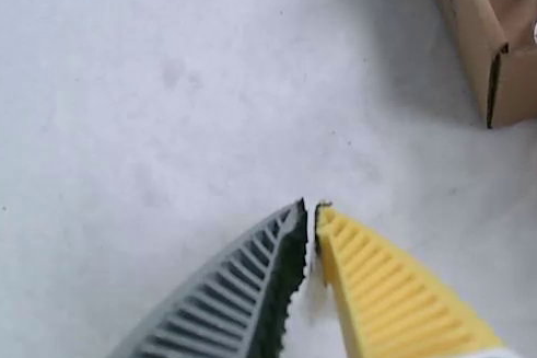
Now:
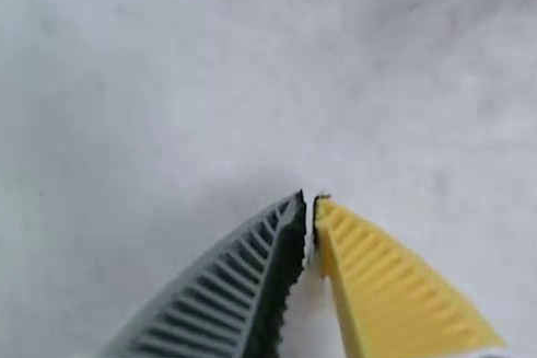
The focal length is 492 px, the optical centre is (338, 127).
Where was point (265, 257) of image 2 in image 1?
on the gripper
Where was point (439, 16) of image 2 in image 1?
[475, 201]
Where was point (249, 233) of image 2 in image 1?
on the gripper
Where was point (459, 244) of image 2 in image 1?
out of view
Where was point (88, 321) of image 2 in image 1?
out of view
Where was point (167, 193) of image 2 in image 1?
hidden
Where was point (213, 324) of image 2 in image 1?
on the gripper
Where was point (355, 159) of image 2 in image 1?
hidden
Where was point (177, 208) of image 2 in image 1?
out of view
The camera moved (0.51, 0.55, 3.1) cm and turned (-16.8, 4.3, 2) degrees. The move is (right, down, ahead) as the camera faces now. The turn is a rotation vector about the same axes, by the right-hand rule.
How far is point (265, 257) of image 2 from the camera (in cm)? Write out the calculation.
Same point in image 1: it moves with the camera, so can't triangulate
Depth by eye ≈ 10.8 cm
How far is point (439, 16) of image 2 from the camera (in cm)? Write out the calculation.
Same point in image 1: (475, 201)
Lens distortion: small
With the camera's turn undone = (475, 201) rotated by (16.8, -4.3, -2) degrees = (436, 52)
Disparity in y = 52 − 16 = 36 px
Pixels from centre = 52 − 127 = -75 px
Depth = (focal length × move down − pixels from centre × move ahead) / disparity = (492 × 0.55 − (-75) × 3.1) / 36 = (270.6 − (-232.5)) / 36 = 503.1 / 36 = 14.0 cm
